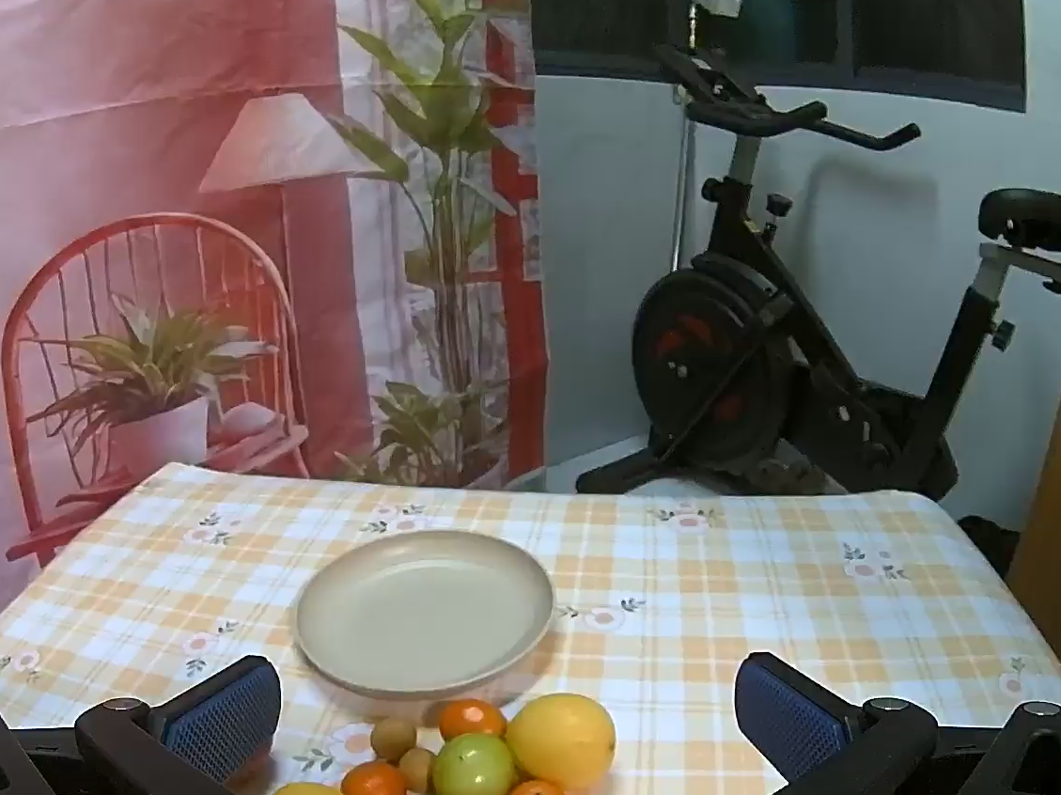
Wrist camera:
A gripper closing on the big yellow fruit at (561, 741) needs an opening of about 6 cm.
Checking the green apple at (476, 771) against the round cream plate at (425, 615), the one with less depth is the green apple.
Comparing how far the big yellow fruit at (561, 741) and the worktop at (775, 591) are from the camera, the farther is the worktop.
